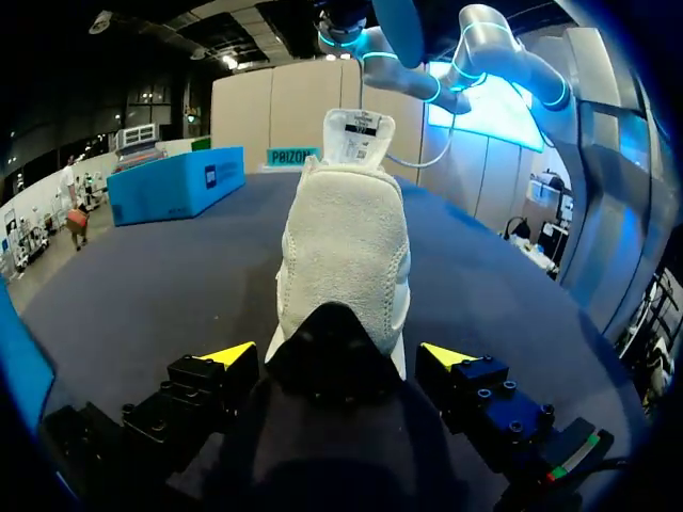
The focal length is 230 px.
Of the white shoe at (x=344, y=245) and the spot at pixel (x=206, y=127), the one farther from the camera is the spot at pixel (x=206, y=127).
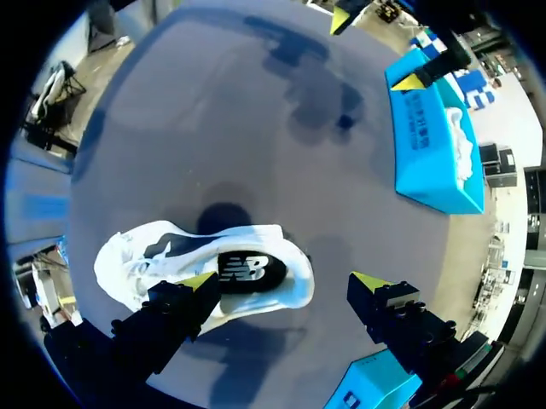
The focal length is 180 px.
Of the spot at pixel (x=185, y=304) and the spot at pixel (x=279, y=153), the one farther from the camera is the spot at pixel (x=279, y=153).
